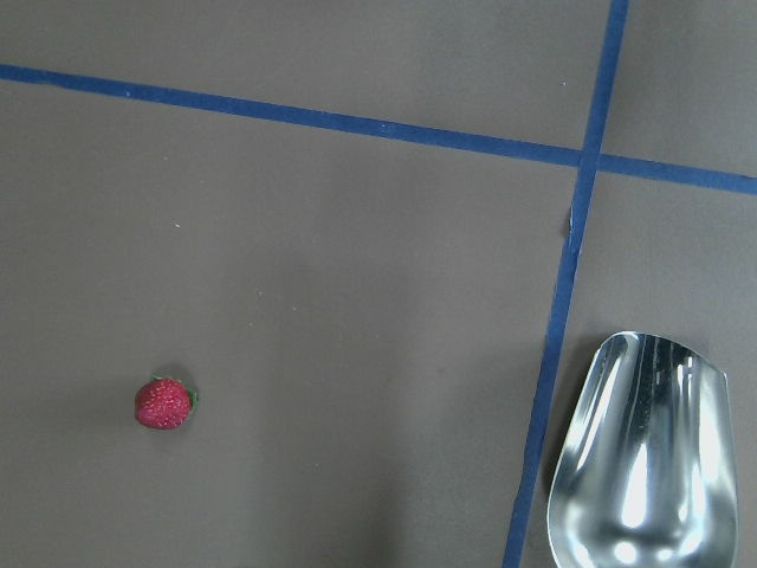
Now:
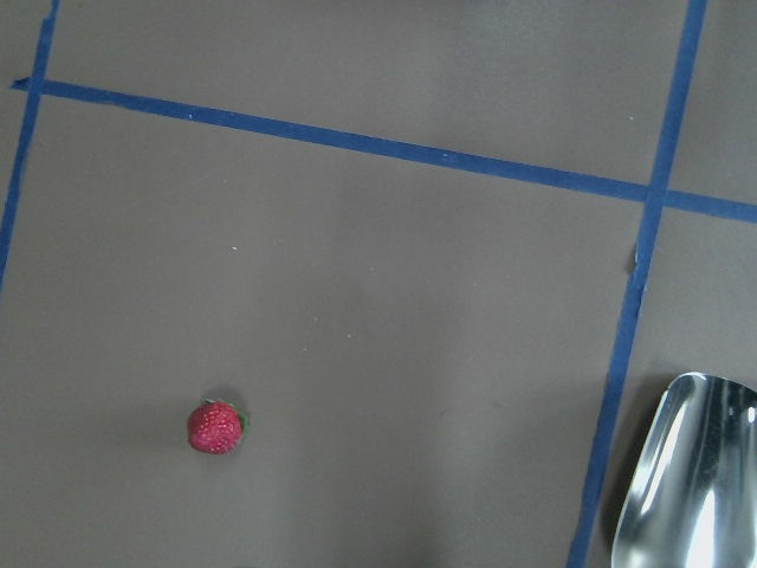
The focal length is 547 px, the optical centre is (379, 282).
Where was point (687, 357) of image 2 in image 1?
[621, 317]
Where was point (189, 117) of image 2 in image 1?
[127, 95]
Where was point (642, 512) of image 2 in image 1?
[578, 467]
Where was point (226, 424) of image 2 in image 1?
[173, 399]
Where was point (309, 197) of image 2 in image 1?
[250, 171]
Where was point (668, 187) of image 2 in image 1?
[601, 151]
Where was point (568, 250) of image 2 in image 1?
[505, 216]
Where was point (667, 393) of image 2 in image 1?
[600, 352]
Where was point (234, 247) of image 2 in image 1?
[177, 224]
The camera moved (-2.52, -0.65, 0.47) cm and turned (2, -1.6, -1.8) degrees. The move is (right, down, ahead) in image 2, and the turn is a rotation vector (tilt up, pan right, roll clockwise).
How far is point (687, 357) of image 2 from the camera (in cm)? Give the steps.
Match in image 1: (621, 317)
Lens distortion: small
Corrected for the turn = (621, 317) rotated by (-2, 1.6, 1.8) degrees = (639, 345)
Parallax in x = 639 - 687 = -48 px
Pixels from centre = 639 - 379 = 260 px
Depth = (focal length · move right - pixels from centre · move ahead) / parallax = (547 · (-2.52) - 260 · 0.47) / (-48) = (-1378.44 - 122.2) / (-48) = -1500.64 / (-48) = 31.3 cm
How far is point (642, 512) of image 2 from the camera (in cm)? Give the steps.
Match in image 1: (578, 467)
Lens distortion: small
Corrected for the turn = (578, 467) rotated by (-2, 1.6, 1.8) degrees = (592, 497)
Parallax in x = 592 - 642 = -50 px
Pixels from centre = 592 - 379 = 213 px
Depth = (focal length · move right - pixels from centre · move ahead) / parallax = (547 · (-2.52) - 213 · 0.47) / (-50) = (-1378.44 - 100.11) / (-50) = -1478.55 / (-50) = 29.6 cm
